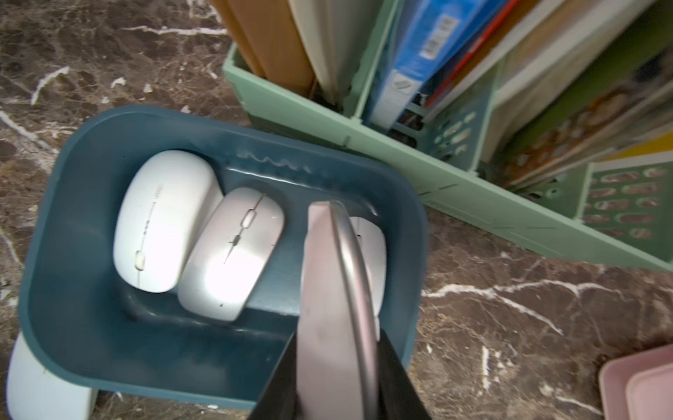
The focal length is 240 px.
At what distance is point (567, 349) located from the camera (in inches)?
9.83

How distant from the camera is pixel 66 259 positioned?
0.495 feet

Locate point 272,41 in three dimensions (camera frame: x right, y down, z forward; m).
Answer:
(-0.035, -0.090, 0.134)

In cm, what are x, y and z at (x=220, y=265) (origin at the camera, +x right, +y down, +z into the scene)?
(-9.2, 4.1, 19.0)

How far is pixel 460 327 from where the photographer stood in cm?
23.7

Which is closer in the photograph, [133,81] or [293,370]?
[293,370]

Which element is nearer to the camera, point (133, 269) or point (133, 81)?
point (133, 269)

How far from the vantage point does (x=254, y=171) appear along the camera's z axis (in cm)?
21.9

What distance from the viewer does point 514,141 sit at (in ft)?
0.693

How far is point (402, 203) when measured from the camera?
0.600ft

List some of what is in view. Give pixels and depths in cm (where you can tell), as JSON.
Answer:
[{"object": "rounded white mouse", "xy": [160, 221], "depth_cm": 18.1}, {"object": "silver mouse", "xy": [233, 254], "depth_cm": 19.1}, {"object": "slim pinkish mouse", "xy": [335, 291]}, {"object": "storage box", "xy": [73, 254], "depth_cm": 15.3}, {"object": "half-hidden white mouse", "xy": [377, 254], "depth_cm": 20.2}]

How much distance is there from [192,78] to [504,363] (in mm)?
406

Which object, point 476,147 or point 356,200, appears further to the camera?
point 356,200

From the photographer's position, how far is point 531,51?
127 mm

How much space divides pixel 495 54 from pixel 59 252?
0.957 feet

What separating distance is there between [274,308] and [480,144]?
0.671 ft

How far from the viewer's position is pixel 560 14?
11.1 centimetres

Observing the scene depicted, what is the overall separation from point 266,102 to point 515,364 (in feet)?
1.075
